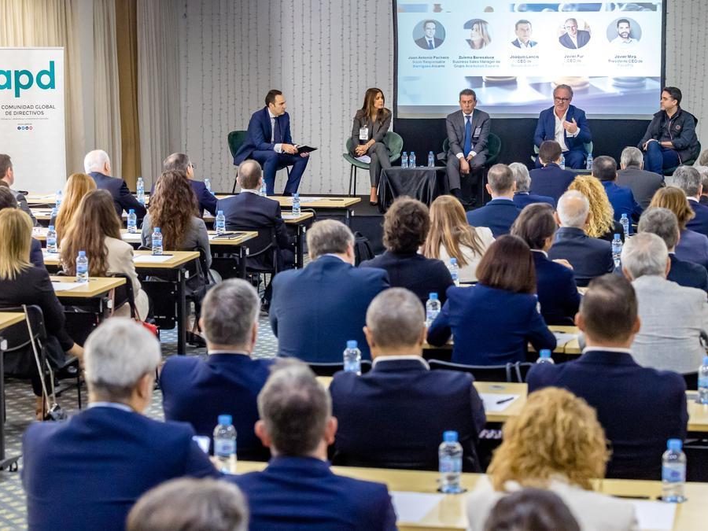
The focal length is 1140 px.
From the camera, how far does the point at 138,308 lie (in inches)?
291

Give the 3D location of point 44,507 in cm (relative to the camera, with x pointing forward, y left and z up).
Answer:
(284, 77, -60)

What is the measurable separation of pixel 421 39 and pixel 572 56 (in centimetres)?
197

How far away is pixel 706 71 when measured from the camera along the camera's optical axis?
15.5m

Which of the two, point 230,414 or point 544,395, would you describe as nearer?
point 544,395

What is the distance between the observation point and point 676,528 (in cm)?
297

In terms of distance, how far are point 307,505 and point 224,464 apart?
3.33 ft

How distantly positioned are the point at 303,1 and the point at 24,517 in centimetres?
1233

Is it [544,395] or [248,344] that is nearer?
[544,395]

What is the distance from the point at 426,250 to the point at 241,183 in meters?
3.33

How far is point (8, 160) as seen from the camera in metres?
9.42

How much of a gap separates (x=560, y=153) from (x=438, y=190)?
2363 millimetres

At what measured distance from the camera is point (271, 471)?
2641 mm

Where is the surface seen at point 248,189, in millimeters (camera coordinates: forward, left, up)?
(9739, 894, 643)

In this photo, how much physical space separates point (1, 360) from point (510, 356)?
2540 millimetres

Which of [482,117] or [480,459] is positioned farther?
[482,117]

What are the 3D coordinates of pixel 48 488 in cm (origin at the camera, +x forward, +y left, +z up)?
(283, 75, -55)

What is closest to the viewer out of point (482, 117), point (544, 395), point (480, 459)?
point (544, 395)

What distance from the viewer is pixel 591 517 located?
8.07ft

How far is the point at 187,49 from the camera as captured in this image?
16.8m

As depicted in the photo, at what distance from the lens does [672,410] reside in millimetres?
3690

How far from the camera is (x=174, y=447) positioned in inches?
113

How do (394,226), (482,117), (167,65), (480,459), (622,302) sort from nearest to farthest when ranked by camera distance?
(622,302) → (480,459) → (394,226) → (482,117) → (167,65)
